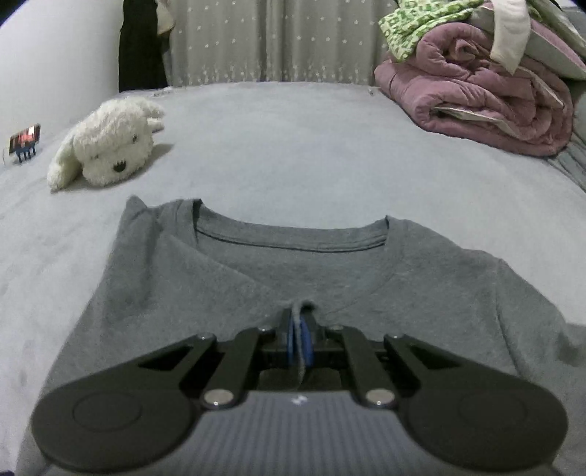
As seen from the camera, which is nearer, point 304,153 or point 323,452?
point 323,452

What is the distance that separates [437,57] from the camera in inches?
17.72

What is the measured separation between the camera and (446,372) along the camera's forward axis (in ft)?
0.199

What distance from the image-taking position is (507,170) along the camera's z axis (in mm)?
389

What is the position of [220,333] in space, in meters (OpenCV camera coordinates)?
(-0.043, 0.044, 0.143)

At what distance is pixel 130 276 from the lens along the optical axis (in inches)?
6.79

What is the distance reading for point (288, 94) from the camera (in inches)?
30.14

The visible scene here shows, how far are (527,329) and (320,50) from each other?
85.99 inches

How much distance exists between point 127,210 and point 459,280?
28.3cm

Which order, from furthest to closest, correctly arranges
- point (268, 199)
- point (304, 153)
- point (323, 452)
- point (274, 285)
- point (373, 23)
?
point (373, 23) → point (304, 153) → point (268, 199) → point (274, 285) → point (323, 452)

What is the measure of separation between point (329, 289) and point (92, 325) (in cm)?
16.9

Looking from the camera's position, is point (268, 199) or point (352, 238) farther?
point (268, 199)

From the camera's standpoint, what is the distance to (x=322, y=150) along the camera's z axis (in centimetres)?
38.1

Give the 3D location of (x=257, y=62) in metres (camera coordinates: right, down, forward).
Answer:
(-0.324, -1.480, 1.722)

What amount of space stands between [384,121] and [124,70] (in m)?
2.274

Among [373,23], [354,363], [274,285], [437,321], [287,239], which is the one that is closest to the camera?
[354,363]

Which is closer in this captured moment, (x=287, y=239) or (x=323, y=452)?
(x=323, y=452)

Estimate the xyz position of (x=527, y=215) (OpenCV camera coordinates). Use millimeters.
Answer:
(314, -52, 275)

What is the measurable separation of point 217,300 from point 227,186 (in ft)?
0.565

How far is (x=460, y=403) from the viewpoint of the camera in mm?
48

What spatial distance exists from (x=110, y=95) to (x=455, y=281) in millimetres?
2489

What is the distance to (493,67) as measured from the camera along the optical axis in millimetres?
408

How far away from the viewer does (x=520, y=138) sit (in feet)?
1.556
